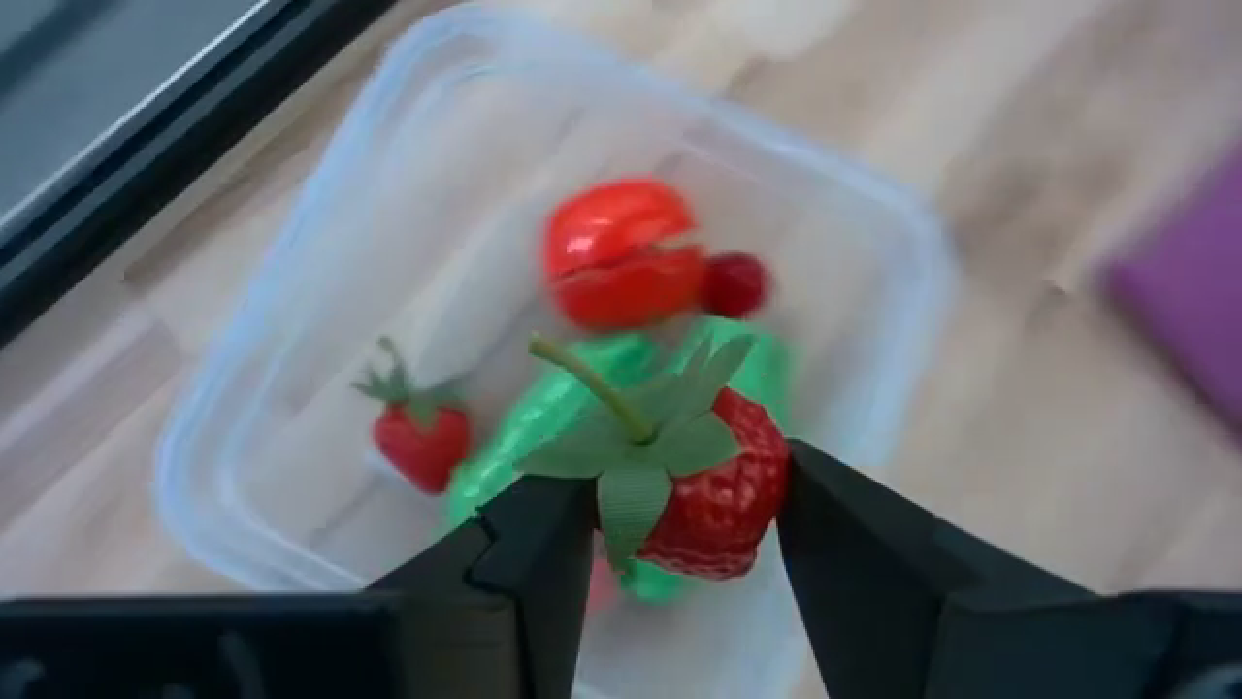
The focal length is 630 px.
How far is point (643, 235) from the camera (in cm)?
22.7
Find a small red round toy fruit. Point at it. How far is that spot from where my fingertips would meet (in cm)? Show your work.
Where the fingertips would meet: at (684, 465), depth ≈ 11.0 cm
Small red round toy fruit: at (623, 255), depth ≈ 22.5 cm
Forward = object depth - fingertip depth = 22.5 - 11.0 = 11.5 cm
Right of the fingertips ≈ -1.1 cm
Down from the fingertips ≈ -5.5 cm
Straight-line distance = √(forward² + right² + down²) = √(11.5² + (-1.1)² + (-5.5)²) = 12.8 cm
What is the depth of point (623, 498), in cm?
10.1
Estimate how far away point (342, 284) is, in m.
0.265
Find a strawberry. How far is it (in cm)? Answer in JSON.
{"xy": [420, 430], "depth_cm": 23.5}
